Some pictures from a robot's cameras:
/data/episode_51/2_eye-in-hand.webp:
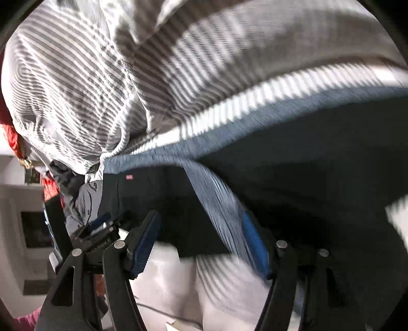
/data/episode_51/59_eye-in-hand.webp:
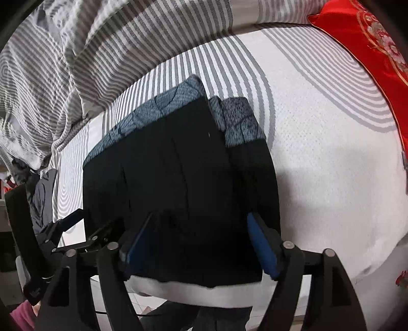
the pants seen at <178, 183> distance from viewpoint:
13.3 cm
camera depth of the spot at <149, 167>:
14.6 cm
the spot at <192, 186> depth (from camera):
12.9 cm
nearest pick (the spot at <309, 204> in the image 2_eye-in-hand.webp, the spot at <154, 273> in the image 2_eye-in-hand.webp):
the spot at <309, 204> in the image 2_eye-in-hand.webp
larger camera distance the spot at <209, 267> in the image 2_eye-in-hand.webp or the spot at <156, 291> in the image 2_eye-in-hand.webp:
the spot at <156, 291> in the image 2_eye-in-hand.webp
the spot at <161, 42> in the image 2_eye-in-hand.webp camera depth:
13.9 cm
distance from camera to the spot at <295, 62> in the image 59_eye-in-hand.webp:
17.2 cm
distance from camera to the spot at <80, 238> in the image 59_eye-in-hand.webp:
31.3 cm
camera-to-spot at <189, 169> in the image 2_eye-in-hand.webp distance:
22.0 cm
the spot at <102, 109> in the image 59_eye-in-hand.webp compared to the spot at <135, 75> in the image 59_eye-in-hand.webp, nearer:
the spot at <135, 75> in the image 59_eye-in-hand.webp
